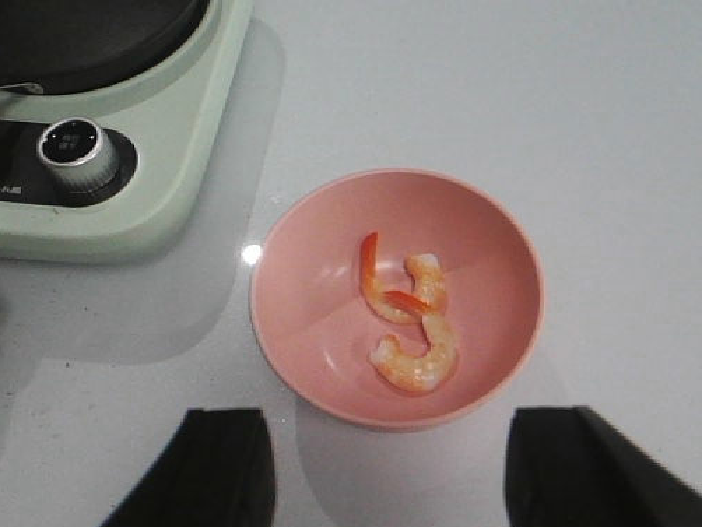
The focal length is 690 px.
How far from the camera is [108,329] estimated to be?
14.94 inches

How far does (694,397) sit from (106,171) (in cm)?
31.5

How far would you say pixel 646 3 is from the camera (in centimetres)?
49.7

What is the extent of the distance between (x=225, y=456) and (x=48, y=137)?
0.293 m

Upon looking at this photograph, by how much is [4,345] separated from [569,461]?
0.353 m

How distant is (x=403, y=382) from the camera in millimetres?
338

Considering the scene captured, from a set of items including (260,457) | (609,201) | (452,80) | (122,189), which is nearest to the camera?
(260,457)

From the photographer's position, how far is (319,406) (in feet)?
0.927

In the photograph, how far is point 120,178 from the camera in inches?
13.98

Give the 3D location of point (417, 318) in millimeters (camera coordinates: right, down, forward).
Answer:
(35, 29, 359)

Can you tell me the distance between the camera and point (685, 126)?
43.5 centimetres

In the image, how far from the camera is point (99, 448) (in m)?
0.345

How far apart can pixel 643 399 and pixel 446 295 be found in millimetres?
111

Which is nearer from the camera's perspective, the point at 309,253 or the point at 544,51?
the point at 309,253

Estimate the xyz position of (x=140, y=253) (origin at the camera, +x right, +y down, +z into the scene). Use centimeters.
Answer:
(-10.9, -0.5, 36.4)

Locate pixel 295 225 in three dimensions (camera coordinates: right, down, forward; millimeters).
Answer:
(-27, -19, 343)

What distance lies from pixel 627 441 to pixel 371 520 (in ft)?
0.795

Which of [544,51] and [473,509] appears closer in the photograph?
[473,509]

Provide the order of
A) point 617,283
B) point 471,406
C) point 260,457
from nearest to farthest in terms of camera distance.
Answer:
1. point 260,457
2. point 471,406
3. point 617,283

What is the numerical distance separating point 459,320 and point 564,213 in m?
0.104

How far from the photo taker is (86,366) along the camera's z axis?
1.208 feet

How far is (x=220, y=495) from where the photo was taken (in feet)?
0.300

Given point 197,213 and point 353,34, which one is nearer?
point 197,213
